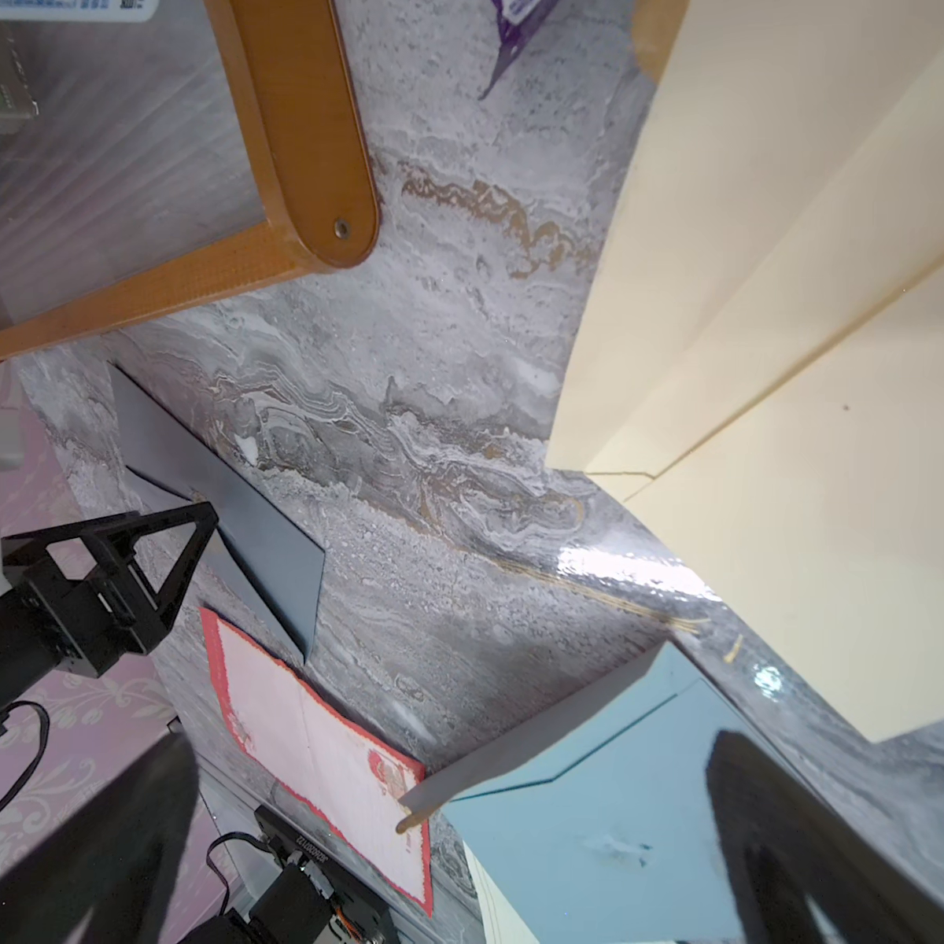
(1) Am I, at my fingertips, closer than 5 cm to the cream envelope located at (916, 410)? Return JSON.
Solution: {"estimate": false}
